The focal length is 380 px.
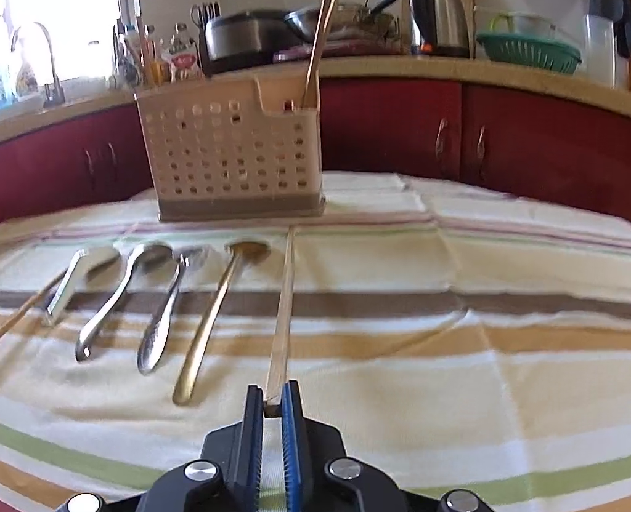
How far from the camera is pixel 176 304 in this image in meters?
0.242

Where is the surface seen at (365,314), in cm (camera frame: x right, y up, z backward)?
(3.1, -3.5, -22.8)

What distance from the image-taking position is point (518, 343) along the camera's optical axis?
194 millimetres

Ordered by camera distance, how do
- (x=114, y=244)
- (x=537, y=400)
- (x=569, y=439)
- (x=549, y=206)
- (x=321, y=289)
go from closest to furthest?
1. (x=569, y=439)
2. (x=537, y=400)
3. (x=321, y=289)
4. (x=114, y=244)
5. (x=549, y=206)

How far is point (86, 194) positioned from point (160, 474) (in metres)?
0.856

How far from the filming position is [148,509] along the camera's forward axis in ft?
0.183

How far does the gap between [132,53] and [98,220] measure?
3.777ft

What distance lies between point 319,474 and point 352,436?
7.5 cm

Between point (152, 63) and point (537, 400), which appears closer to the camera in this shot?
point (537, 400)

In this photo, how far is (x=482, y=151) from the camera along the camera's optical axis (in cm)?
65.4

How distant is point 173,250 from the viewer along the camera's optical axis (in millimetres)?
320

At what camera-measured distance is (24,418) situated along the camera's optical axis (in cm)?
14.5

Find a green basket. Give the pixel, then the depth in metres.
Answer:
[529,48], 0.718 metres

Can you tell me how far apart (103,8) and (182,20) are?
1.399 feet

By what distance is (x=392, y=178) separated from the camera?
572mm

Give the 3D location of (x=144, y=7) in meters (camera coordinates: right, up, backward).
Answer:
(-0.692, 1.133, -1.272)

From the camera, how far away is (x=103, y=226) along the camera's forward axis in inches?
15.99

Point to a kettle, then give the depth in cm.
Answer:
(439, 15), 72.2 cm

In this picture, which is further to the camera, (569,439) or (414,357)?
(414,357)
